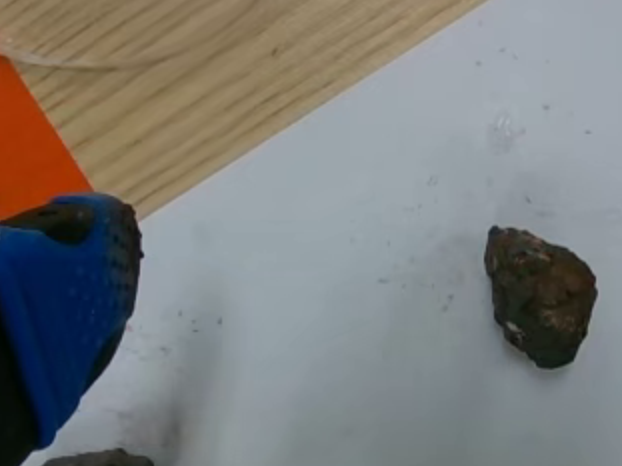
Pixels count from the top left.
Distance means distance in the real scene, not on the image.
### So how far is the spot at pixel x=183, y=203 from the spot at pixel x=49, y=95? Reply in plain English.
roughly 34 millimeters

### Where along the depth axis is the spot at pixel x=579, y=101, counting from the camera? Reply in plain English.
152 millimeters.

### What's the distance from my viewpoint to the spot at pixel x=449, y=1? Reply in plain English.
The spot at pixel x=449, y=1 sits about 153 millimeters away.

